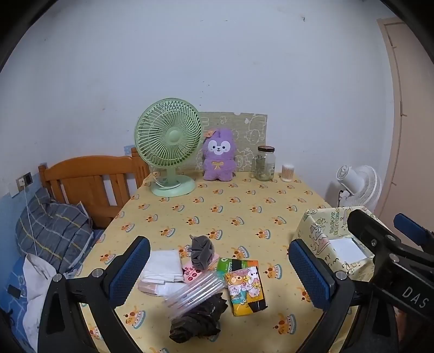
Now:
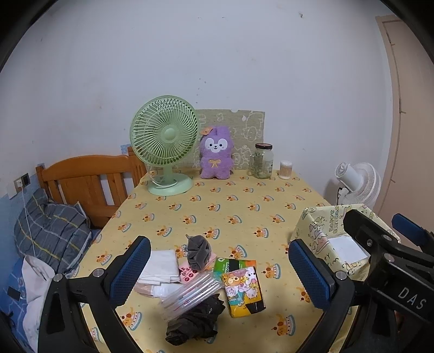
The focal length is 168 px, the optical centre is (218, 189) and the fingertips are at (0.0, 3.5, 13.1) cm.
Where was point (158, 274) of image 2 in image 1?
[161, 273]
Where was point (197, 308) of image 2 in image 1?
[201, 307]
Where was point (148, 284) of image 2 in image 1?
[152, 283]
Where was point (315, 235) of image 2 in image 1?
[316, 236]
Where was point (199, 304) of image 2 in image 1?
[202, 303]
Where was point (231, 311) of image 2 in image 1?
[234, 310]
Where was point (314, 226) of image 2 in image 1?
[315, 227]
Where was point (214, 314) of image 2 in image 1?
[217, 313]
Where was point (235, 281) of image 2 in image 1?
[237, 280]
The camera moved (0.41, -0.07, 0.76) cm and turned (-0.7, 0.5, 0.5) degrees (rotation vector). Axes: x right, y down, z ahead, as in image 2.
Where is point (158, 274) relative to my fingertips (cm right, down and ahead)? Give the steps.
In image 1: (161, 273)
Lens distortion: too large to triangulate
Depth ≈ 22.9 cm
Right of the camera ≈ -9.7 cm
Down from the camera ≈ 13.5 cm
From the fingertips = (right, down, depth) - fingertips = (-9.7, 13.5, 22.9) - (0.0, 3.5, 13.1) = (-9.7, 10.0, 9.8) cm
If I closed now, would that point be between the fingertips? no
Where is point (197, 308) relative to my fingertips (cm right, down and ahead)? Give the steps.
In image 1: (201, 307)
Lens distortion: too large to triangulate
Depth ≈ 18.7 cm
Right of the camera ≈ -2.9 cm
Down from the camera ≈ 16.3 cm
From the fingertips = (right, down, depth) - fingertips = (-2.9, 16.3, 18.7) - (0.0, 3.5, 13.1) = (-2.9, 12.8, 5.6) cm
If I closed now, would that point be between the fingertips? no
